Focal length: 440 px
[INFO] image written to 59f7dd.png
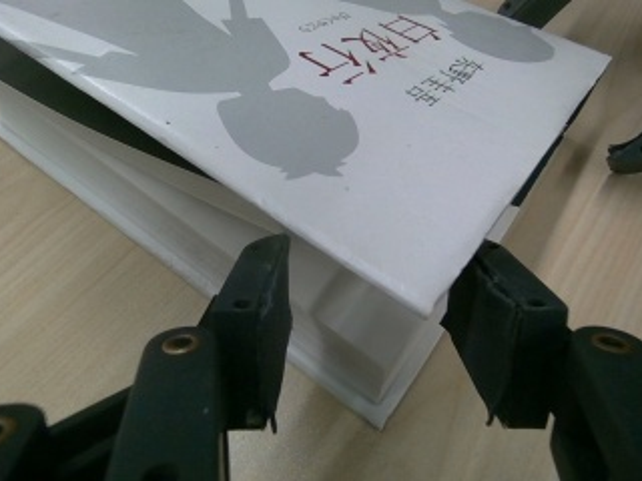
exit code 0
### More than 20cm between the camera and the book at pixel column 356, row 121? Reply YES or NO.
NO

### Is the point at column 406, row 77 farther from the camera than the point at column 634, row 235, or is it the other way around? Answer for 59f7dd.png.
point at column 634, row 235

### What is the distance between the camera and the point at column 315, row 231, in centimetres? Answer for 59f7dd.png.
7.1

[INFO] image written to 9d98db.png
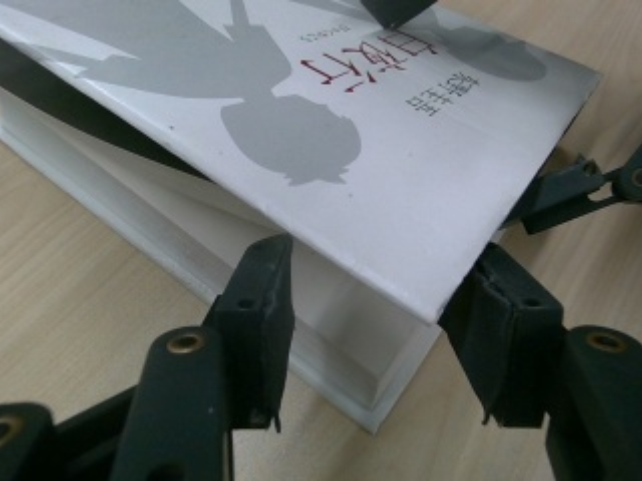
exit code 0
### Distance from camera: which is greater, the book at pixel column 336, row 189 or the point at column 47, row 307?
point at column 47, row 307

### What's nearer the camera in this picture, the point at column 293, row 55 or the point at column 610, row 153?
point at column 293, row 55

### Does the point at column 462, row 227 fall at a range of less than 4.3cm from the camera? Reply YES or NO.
NO

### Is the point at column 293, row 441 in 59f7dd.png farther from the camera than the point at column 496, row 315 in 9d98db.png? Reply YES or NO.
YES

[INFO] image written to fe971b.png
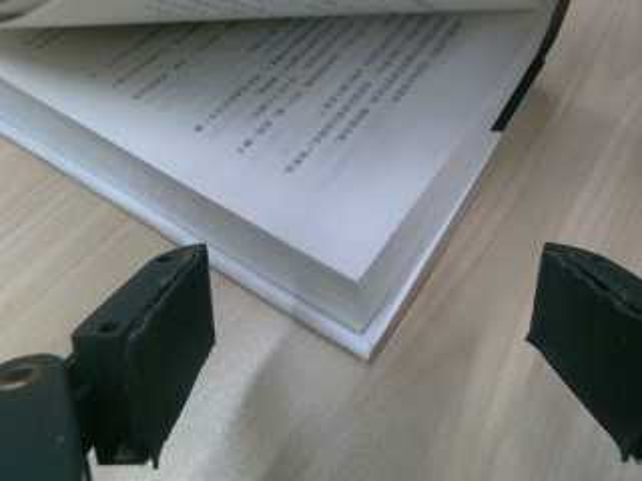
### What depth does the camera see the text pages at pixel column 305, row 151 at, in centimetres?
13.2

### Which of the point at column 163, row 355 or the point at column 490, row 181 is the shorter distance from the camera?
point at column 163, row 355

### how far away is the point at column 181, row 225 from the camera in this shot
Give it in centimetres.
14.7

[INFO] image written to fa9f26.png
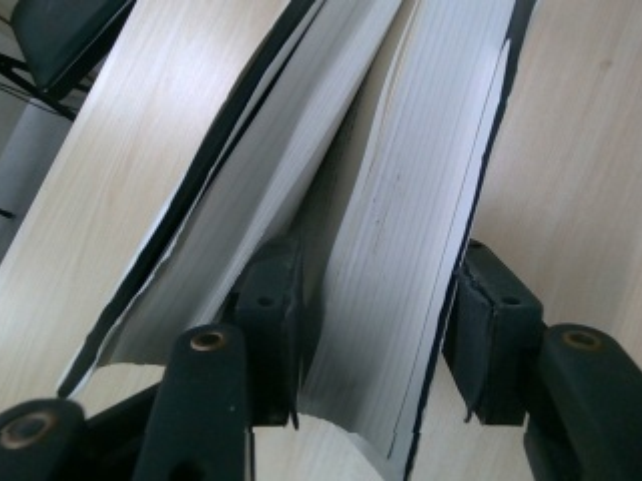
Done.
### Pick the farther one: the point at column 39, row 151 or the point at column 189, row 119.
point at column 39, row 151

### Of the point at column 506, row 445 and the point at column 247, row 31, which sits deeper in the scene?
point at column 247, row 31

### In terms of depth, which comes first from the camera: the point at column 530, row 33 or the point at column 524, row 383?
point at column 524, row 383

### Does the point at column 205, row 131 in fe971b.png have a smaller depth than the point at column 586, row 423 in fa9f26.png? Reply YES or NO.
NO

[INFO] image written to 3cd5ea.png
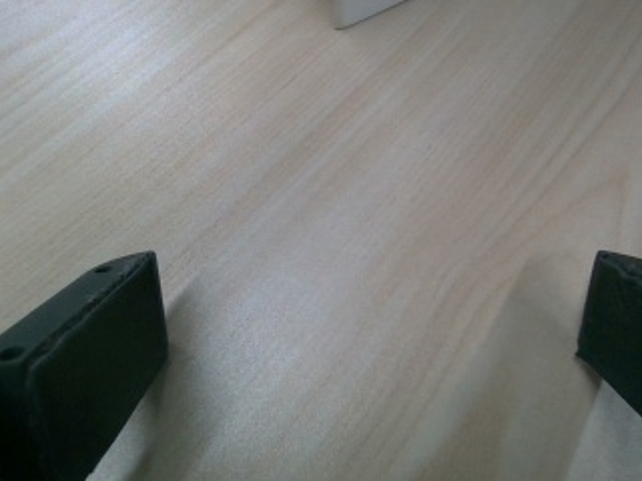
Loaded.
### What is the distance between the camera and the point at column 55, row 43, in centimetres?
14.4

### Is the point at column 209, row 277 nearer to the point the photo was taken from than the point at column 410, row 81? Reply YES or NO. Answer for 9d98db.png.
NO

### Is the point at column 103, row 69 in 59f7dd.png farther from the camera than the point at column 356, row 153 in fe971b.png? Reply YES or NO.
NO

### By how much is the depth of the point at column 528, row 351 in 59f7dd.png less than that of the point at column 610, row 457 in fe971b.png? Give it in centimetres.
4.4

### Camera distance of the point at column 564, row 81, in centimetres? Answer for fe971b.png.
18.8

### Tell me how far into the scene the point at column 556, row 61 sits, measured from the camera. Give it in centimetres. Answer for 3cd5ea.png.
13.8

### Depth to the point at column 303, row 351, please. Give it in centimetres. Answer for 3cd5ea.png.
9.8

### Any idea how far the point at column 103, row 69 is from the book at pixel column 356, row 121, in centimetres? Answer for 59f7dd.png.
5.3

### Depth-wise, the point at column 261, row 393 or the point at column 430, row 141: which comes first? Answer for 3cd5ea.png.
point at column 261, row 393

